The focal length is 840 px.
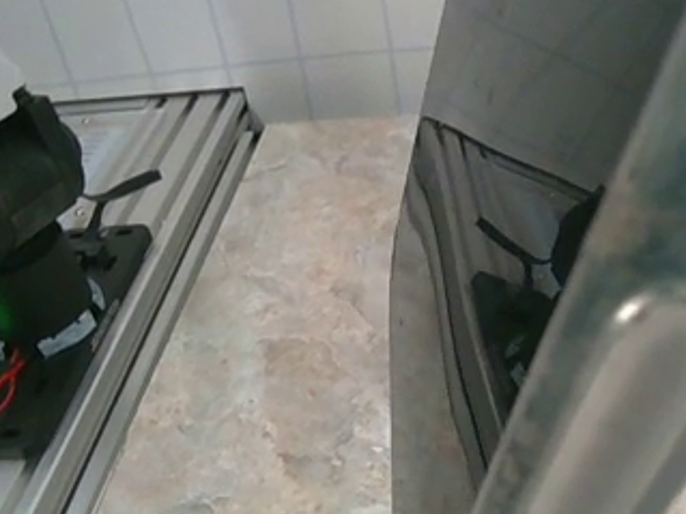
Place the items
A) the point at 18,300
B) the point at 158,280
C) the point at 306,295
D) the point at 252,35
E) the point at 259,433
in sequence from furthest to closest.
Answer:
1. the point at 252,35
2. the point at 158,280
3. the point at 306,295
4. the point at 18,300
5. the point at 259,433

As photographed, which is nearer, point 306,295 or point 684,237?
point 684,237

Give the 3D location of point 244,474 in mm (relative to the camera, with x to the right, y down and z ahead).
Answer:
(-48, 108, 420)

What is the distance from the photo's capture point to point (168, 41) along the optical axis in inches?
29.70

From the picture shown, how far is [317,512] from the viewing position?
1.287 feet

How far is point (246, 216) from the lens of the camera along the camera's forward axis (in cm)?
60.8

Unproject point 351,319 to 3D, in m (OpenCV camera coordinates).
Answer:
(0.006, 0.037, 0.499)

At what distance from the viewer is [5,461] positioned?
18.05 inches

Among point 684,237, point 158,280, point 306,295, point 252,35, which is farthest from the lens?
point 252,35

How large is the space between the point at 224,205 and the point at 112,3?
0.754ft

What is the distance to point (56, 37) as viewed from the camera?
30.21 inches

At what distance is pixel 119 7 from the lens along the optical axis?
741mm

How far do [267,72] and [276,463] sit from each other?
42.9 cm

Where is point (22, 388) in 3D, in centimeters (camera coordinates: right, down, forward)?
(-17.8, 7.4, 48.8)

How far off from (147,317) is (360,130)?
0.792 feet

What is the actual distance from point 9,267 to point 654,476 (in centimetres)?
46.3

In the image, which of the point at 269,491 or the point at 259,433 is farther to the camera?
the point at 259,433

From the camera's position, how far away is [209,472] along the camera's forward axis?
42.4 cm

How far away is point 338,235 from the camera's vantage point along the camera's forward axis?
57.2 cm

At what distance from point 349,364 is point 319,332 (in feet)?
0.12

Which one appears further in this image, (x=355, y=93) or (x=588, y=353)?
(x=355, y=93)

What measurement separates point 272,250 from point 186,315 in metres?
0.07

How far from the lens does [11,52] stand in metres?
0.78
